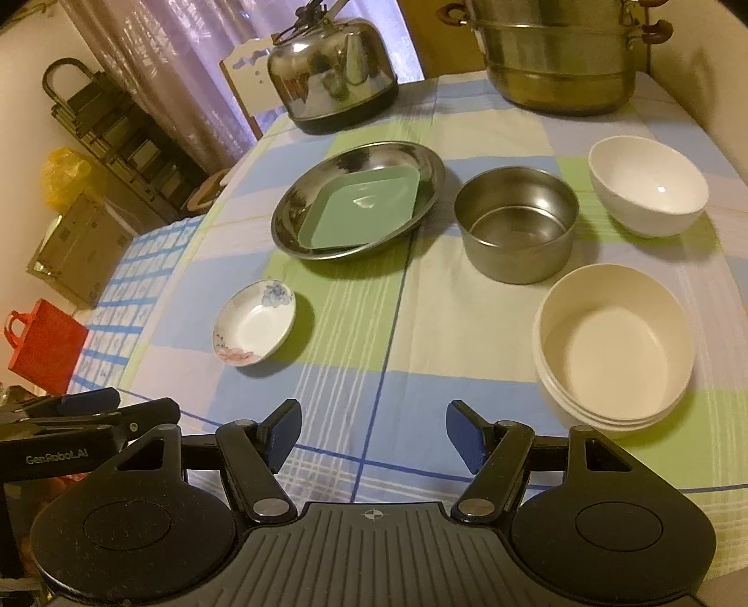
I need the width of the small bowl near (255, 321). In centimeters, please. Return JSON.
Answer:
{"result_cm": 10.1}
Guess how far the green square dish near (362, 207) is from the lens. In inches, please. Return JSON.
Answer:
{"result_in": 15.8}
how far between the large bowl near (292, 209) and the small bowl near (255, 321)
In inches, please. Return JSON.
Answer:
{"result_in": 6.0}
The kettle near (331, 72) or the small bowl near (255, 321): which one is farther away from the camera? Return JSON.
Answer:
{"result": "kettle"}
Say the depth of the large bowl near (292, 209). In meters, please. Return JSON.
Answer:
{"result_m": 0.415}
